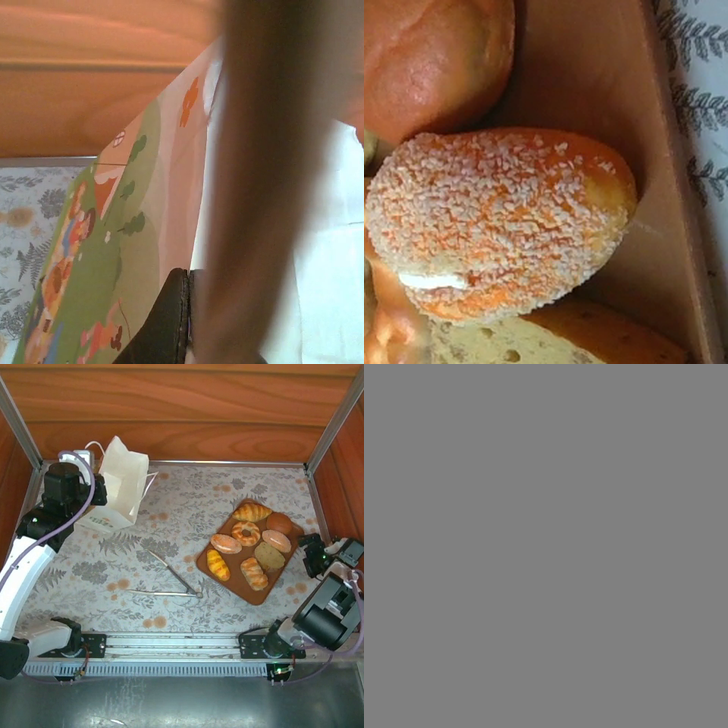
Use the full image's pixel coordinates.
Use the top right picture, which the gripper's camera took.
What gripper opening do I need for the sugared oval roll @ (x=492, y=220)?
Probably around 5.4 cm.
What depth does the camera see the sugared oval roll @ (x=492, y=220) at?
Approximately 14.6 cm.
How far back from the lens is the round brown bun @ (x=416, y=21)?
Roughly 17.1 cm from the viewpoint.
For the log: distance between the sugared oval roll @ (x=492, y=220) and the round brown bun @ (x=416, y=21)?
It comes to 6.9 cm.
